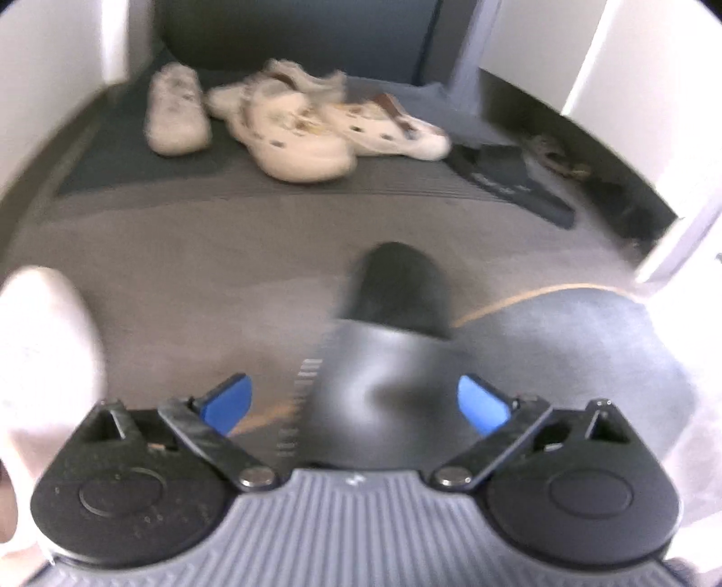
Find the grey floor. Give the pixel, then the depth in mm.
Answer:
(190, 271), 301 mm

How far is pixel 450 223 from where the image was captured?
45.3 cm

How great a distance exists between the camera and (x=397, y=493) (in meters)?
0.055

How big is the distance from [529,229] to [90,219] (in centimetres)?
65.6

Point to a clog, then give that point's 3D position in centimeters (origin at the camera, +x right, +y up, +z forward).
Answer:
(298, 140), at (-8.3, 20.7, 40.0)

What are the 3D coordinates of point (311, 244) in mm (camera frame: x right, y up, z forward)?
(-56, 60, 363)

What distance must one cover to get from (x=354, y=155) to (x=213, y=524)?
55.2cm

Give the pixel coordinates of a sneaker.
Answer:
[178, 111]

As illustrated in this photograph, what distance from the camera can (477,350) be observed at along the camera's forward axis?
12.48 inches

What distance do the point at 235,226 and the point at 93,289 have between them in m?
0.175

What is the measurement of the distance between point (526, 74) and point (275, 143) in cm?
76.2

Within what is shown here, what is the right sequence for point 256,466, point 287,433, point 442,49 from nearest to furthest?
point 256,466 → point 287,433 → point 442,49

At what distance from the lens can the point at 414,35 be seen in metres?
0.885

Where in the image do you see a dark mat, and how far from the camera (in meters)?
(118, 154), 0.416 meters

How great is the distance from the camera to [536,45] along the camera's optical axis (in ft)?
2.044

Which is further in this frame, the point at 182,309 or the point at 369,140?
the point at 369,140

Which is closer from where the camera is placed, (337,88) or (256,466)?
(256,466)

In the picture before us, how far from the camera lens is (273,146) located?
40.5cm

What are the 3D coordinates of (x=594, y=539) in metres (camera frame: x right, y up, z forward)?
(0.041, -0.042, 0.036)

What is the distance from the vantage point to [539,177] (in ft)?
2.329

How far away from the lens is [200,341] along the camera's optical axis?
0.848ft

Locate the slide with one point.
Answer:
(388,343)
